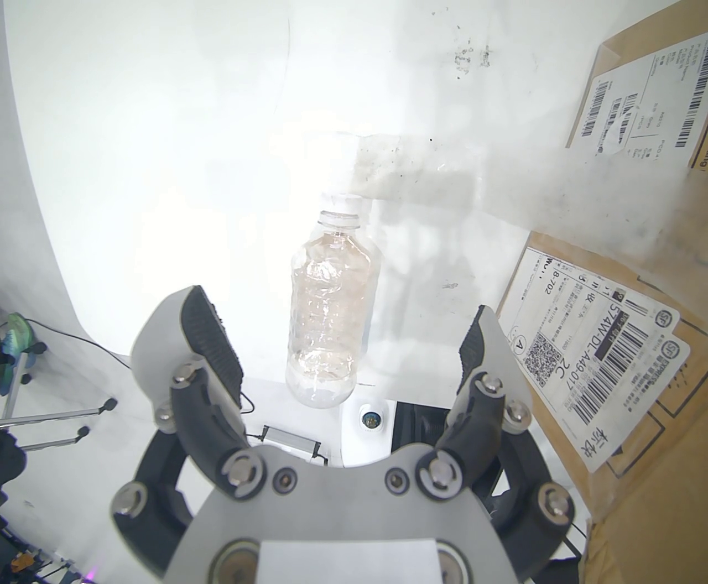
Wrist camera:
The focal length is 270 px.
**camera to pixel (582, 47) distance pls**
6.1 inches

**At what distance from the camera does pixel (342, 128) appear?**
7.7 inches

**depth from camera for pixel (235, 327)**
11.2 inches

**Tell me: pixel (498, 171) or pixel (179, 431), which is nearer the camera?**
pixel (179, 431)

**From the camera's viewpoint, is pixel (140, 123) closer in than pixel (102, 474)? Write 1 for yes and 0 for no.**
1

